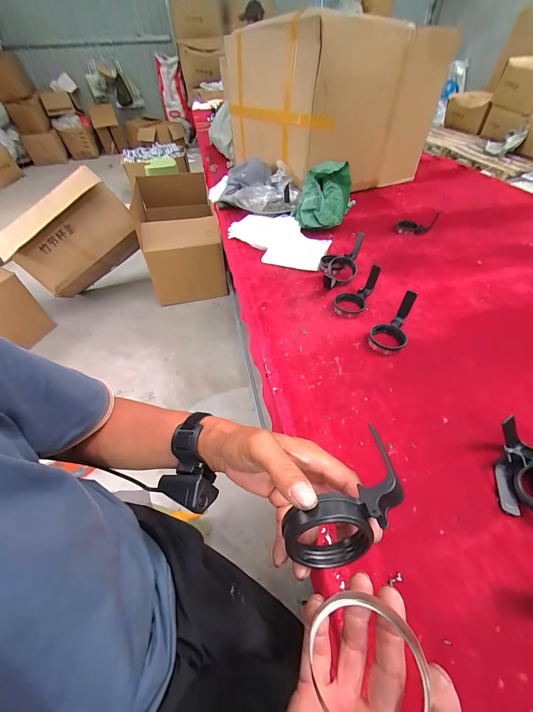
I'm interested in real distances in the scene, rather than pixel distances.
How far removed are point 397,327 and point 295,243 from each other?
16.04 inches

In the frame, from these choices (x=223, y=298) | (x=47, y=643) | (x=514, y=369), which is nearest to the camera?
(x=47, y=643)

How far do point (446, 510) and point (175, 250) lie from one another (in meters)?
1.73

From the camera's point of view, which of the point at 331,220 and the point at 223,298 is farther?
the point at 223,298

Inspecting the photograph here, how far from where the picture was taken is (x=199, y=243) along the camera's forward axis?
1688 mm

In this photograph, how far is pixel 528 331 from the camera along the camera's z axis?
56.6 centimetres

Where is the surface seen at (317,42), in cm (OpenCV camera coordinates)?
(14.8, -91.8, 79.7)

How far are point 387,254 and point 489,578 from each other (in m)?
0.75

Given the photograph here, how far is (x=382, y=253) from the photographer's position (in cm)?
82.5

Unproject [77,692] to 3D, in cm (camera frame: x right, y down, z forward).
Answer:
(-15.3, 27.3, 22.1)

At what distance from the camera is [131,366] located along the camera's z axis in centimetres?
145.5

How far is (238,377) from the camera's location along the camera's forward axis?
55.89 inches

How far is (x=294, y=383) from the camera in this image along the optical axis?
49.9 centimetres

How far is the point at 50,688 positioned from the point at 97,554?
3.19 inches

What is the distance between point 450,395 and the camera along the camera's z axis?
1.529 feet

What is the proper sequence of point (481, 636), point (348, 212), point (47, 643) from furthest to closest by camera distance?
point (348, 212), point (481, 636), point (47, 643)

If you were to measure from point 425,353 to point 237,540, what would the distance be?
82.5 centimetres

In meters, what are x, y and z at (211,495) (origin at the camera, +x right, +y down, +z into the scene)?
(-0.057, 0.145, 0.283)

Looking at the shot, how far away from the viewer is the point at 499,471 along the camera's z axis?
0.38 metres

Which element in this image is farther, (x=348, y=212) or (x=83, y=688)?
(x=348, y=212)

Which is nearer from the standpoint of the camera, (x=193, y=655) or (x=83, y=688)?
(x=83, y=688)

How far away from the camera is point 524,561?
0.32 meters

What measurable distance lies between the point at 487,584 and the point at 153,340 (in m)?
1.54
